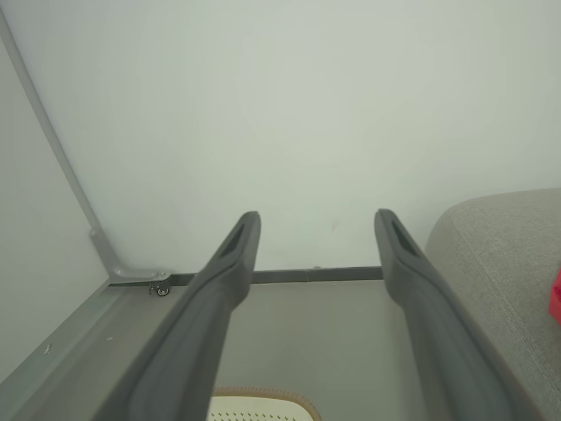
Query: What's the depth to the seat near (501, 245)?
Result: 371 mm
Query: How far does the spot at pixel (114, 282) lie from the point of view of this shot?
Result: 1058 mm
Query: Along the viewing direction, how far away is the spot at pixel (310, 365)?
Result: 670 mm
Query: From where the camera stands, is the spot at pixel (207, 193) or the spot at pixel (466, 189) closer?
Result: the spot at pixel (466, 189)
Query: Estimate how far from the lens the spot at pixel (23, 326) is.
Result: 775 mm
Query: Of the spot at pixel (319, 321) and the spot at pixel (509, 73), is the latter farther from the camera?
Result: no
